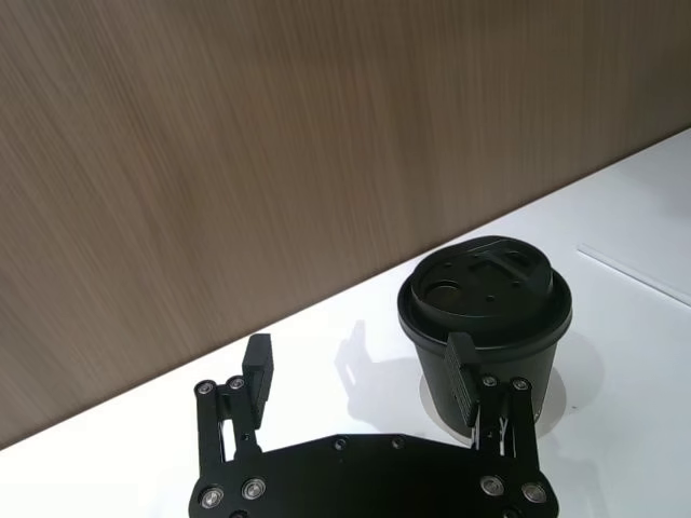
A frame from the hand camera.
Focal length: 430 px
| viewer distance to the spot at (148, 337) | 14 inches. |
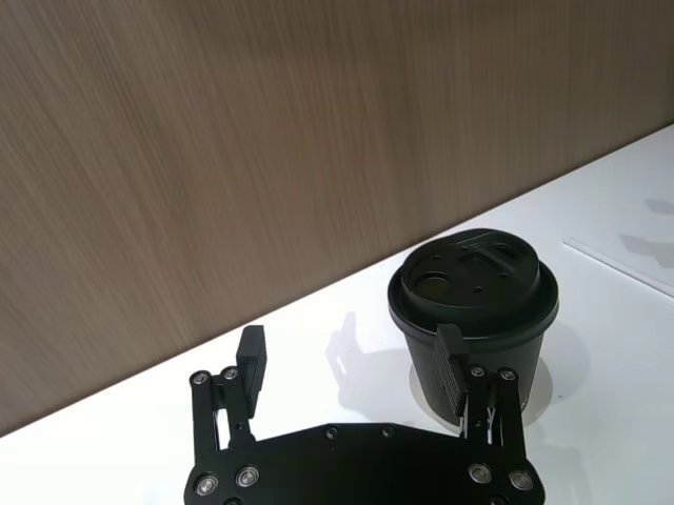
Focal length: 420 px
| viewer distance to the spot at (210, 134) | 13 inches. |
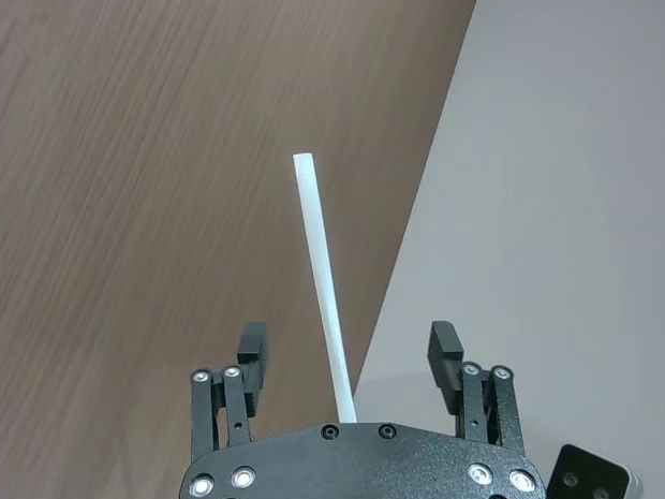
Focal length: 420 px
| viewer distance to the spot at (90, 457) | 12 inches. |
